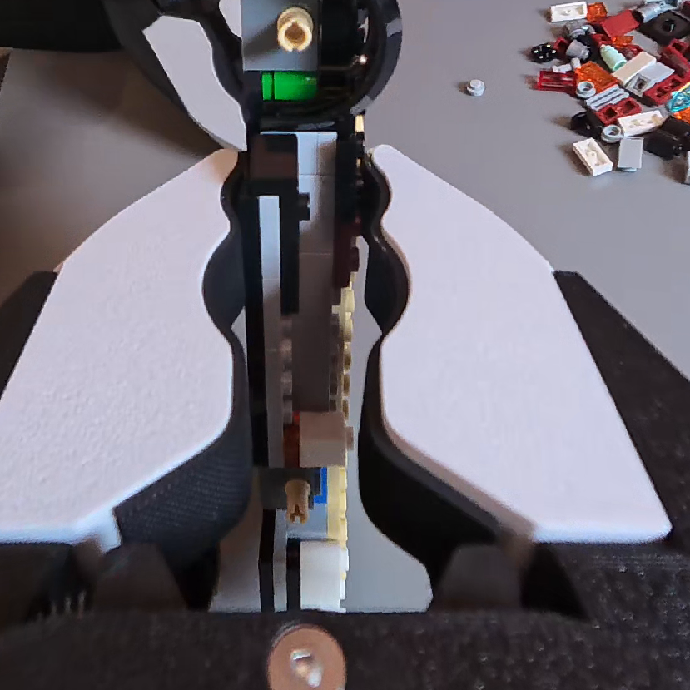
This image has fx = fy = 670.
Check: pixel [380, 409] nearer than 4 centimeters to camera? True or false?

False.

Along the optical axis, what's the offset from pixel [83, 271] to pixel [67, 34]?

Roughly 26.8 centimeters.

What's the z-distance of the brick model at [290, 23] from the camera?

Roughly 9.5 centimeters.

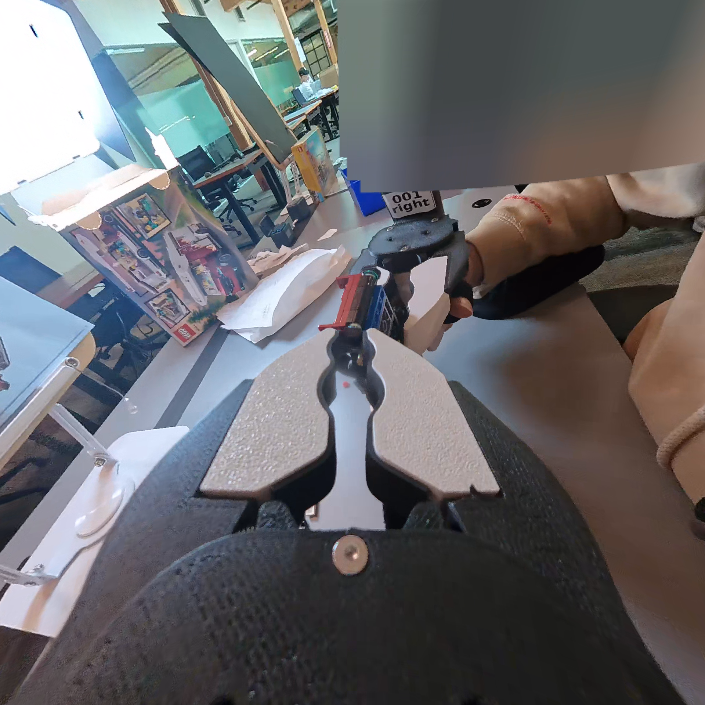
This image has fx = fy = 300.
Check: the model at [362, 301] nearer than 27 centimeters to camera? True or false?

True.

Along the optical axis, what's the offset from pixel [80, 680] to pixel [154, 19]?

Roughly 454.8 centimeters.

What's the z-distance of the toy box at [152, 252] from the camera?

Roughly 53.5 centimeters.

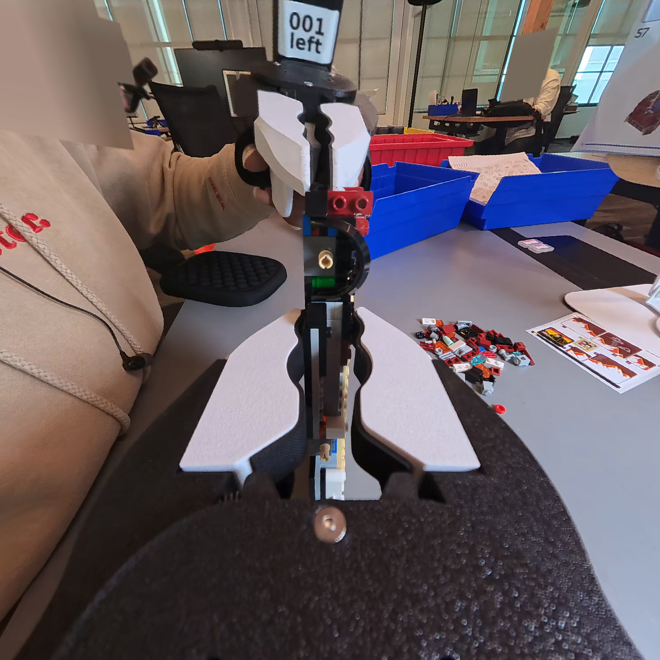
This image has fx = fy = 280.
Check: pixel [342, 148] nearer than 34 centimeters to camera? True or false?

True.

Along the optical axis, what's the offset from pixel [610, 448] to the sticker sheet at [593, 350]?

Roughly 8.1 centimeters.

What's the z-distance of pixel [359, 377] from the camera?

Roughly 10.8 centimeters.

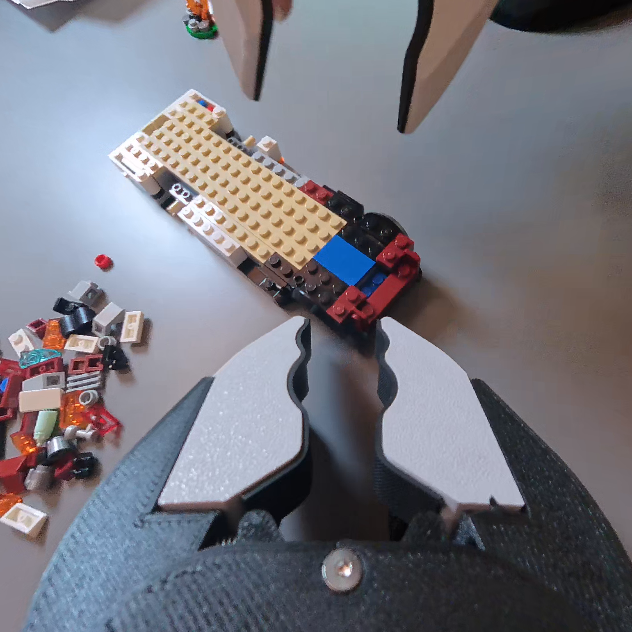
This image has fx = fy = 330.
Check: the grey table at [548, 248] nearer than 20 centimeters to camera? True or false?

True.

What's the z-distance of the long brick model at [240, 189] from the camera?

Roughly 17.9 centimeters.

